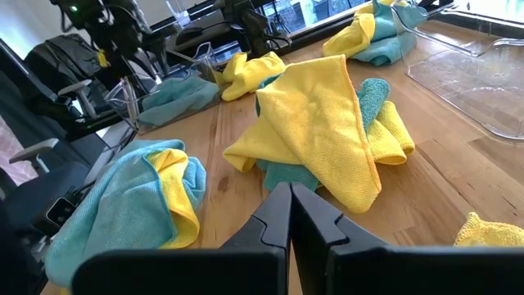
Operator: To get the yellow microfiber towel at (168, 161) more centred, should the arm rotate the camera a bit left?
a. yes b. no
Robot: a. yes
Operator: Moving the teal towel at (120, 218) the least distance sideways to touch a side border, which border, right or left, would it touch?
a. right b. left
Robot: b. left
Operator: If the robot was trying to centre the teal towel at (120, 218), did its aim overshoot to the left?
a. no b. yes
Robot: a. no
